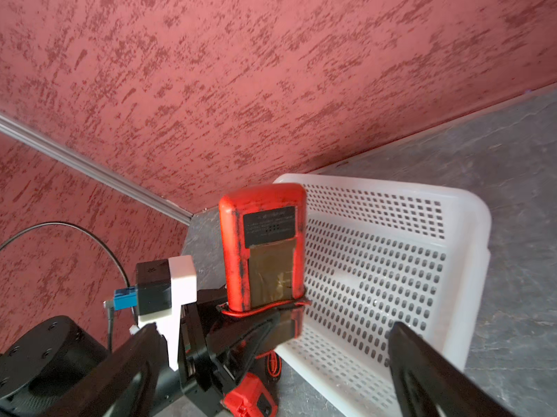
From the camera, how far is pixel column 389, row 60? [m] About 0.373 meters from the camera.
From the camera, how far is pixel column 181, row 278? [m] About 0.185 meters from the camera.
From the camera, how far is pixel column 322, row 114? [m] About 0.469 meters from the camera.
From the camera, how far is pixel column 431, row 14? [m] About 0.317 meters from the camera.
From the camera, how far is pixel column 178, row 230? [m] About 0.906 meters from the camera.
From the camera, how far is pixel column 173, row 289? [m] About 0.185 meters from the camera.
